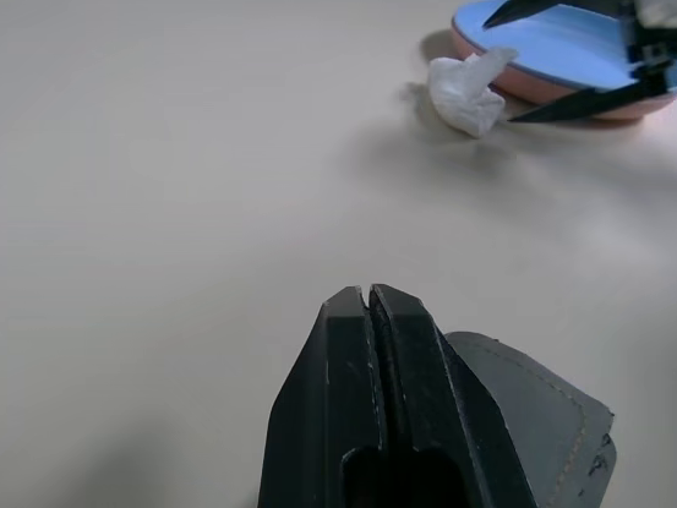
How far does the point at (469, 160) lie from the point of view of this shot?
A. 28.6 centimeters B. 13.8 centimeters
A
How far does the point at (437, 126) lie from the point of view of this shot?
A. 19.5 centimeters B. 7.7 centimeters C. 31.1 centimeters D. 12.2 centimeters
C
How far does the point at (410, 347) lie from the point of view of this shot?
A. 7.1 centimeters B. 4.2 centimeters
A
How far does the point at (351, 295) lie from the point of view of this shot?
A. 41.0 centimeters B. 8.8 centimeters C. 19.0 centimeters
B
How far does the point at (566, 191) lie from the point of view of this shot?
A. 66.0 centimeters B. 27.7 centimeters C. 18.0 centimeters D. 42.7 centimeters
B
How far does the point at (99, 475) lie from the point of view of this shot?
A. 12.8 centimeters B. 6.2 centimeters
A
